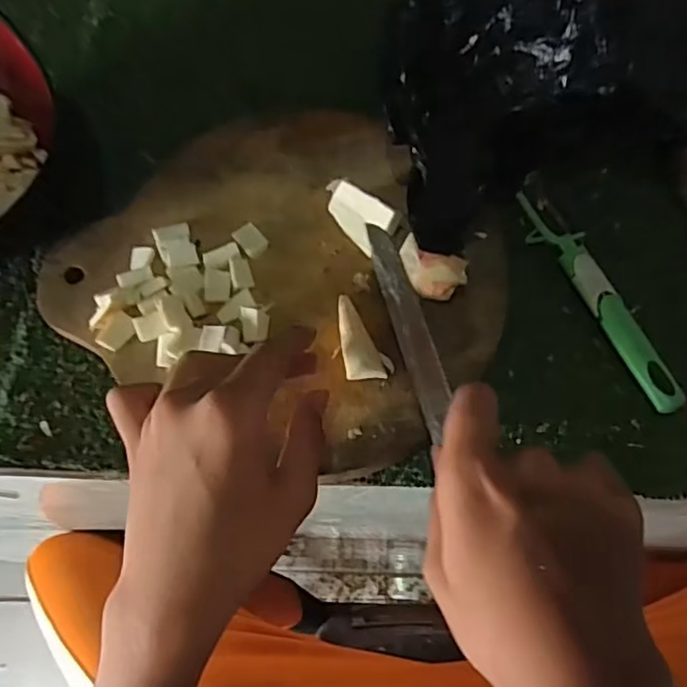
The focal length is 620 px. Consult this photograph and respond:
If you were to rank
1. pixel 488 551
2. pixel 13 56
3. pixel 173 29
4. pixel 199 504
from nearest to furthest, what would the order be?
1. pixel 488 551
2. pixel 199 504
3. pixel 13 56
4. pixel 173 29

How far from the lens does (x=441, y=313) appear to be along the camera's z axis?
36.2 centimetres

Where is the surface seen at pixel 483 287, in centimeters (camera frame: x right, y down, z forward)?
(8.3, -3.0, 36.5)

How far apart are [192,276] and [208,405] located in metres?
0.146

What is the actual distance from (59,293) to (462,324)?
0.780 feet

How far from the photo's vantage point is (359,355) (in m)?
0.343

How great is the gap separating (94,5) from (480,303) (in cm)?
37.8

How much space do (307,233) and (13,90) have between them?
0.212 m

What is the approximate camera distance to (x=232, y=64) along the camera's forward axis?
1.662 feet

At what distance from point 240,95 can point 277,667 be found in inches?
17.82

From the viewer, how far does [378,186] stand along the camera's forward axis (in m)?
0.401

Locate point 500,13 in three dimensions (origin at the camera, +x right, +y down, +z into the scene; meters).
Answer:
(0.085, -0.169, 0.350)

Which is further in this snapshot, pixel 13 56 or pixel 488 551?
pixel 13 56

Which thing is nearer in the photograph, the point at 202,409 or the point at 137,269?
the point at 202,409

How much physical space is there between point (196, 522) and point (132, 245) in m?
0.210

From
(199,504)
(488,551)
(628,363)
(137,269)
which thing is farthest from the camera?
(137,269)

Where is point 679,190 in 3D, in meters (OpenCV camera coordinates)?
(0.209, -0.092, 0.387)

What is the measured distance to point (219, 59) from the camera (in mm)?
507

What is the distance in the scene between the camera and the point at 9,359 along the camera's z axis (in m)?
0.393

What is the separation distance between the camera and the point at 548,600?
0.199 m

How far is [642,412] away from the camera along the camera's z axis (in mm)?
341

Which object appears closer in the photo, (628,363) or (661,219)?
(628,363)

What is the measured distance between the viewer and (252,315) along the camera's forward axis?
0.360 metres
